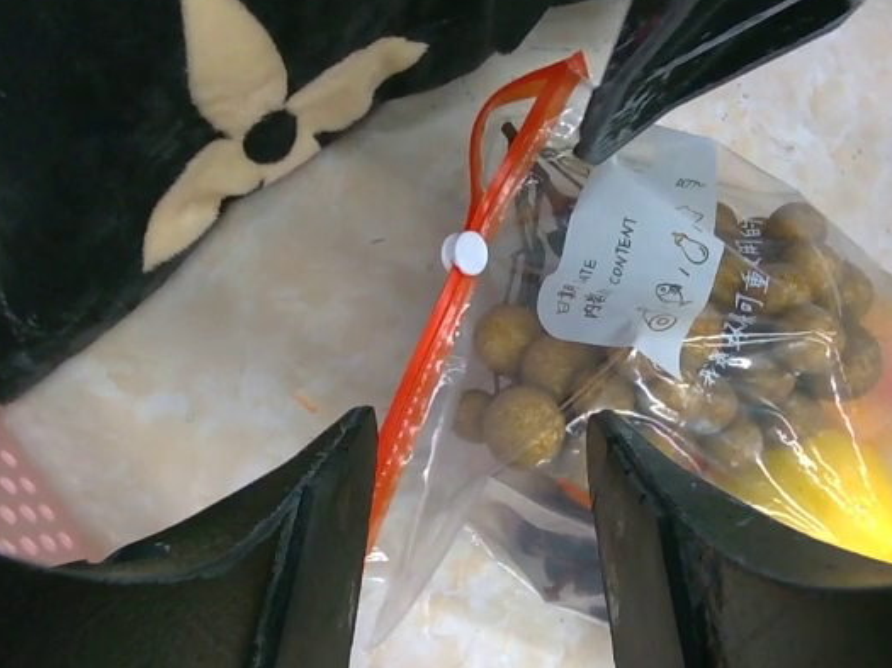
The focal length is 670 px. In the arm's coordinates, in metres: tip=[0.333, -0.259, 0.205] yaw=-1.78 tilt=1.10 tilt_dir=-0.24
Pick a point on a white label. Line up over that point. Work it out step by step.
White label: at (631, 283)
Spot straight below the gripper: (473, 453)
Error right in the image ≈ 0.050 m
Error up in the image ≈ 0.052 m
Image right, in the arm's axes = (cos(yaw), sin(yaw)) = (cos(-1.78), sin(-1.78)) = (-0.208, -0.978)
Image up, in the arm's axes = (-sin(yaw), cos(yaw)) = (0.978, -0.208)
Move = error right × image right + error up × image up = 0.050 × (-0.208, -0.978) + 0.052 × (0.978, -0.208) = (0.040, -0.060) m
Target = tip + move = (0.333, -0.259) + (0.040, -0.060) = (0.373, -0.319) m
Length of the move = √(0.040² + (-0.060)²) = 0.072 m
Lined up before moving (within 0.02 m)? 0.072 ≥ 0.02, so no
